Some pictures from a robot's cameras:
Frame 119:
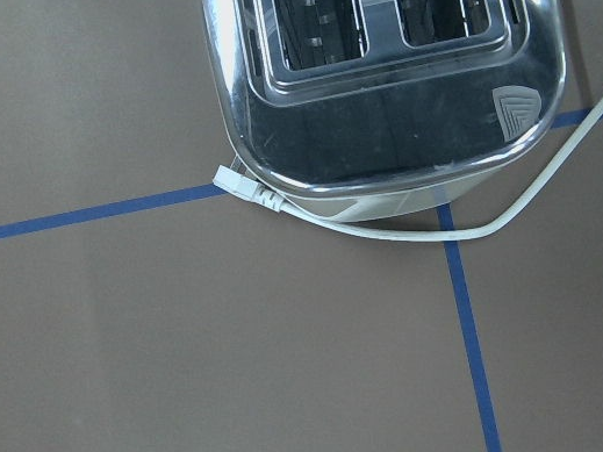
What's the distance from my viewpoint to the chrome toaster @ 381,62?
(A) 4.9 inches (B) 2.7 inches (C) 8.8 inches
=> C
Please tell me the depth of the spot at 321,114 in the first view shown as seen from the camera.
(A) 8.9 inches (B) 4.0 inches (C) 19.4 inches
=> A
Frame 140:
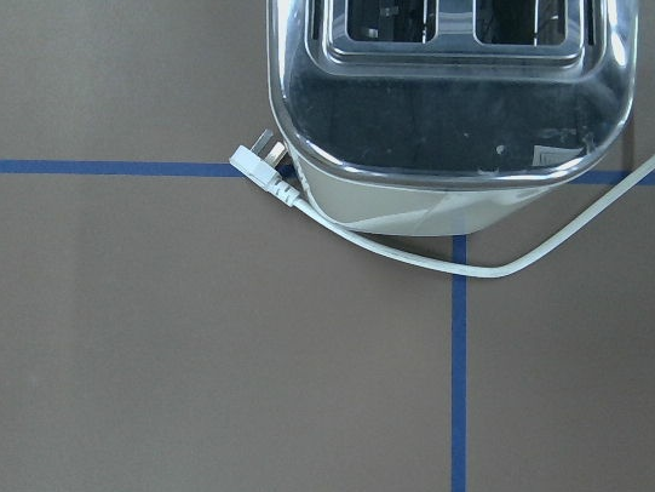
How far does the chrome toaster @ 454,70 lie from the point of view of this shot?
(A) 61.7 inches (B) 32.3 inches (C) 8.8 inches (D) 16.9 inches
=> C
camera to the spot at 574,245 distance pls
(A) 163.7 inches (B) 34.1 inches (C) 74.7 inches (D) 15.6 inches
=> D
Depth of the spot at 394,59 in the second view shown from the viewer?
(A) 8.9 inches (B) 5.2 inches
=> A
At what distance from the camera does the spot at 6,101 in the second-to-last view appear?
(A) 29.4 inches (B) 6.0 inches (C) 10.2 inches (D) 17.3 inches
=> D
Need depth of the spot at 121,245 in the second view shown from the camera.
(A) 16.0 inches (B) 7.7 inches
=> A
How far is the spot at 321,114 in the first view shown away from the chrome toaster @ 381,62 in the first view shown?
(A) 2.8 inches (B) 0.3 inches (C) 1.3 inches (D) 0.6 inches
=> C
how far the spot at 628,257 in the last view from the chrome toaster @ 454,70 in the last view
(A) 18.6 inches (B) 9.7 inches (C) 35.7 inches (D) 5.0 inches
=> B
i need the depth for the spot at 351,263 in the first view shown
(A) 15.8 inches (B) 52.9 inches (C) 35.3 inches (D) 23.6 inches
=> A
